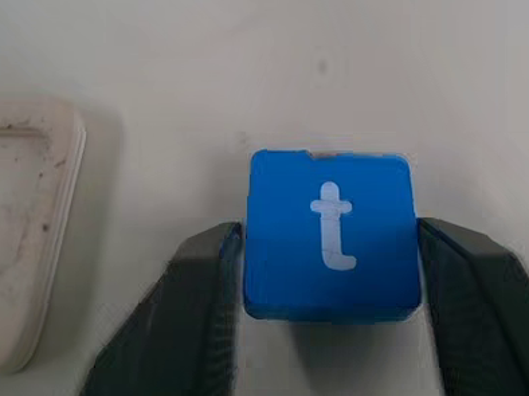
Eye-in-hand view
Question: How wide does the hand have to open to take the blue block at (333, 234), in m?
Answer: 0.032 m.

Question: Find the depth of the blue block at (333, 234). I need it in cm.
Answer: 9.9 cm.

